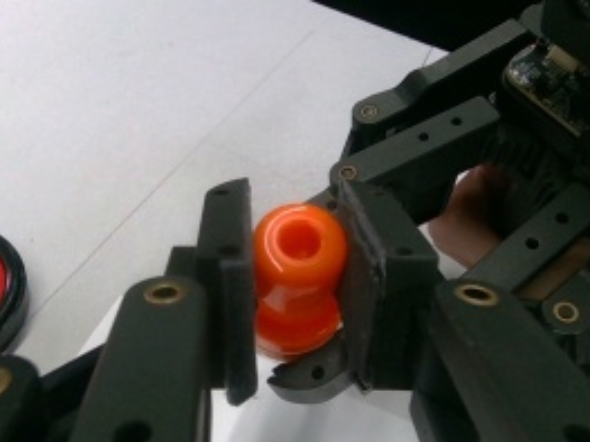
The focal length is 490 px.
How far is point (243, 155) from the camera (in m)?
0.271
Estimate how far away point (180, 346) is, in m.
0.067
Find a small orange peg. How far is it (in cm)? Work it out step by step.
Position in the image: (297, 234)
Edges: (300, 205), (300, 353)
Apparent span = 353 − 205 = 148 px
True span ≈ 3.4 cm
Depth = focal length × true span ÷ apparent span = 490 × 3.4 ÷ 148 = 11.3 cm
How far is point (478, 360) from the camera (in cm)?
6.5
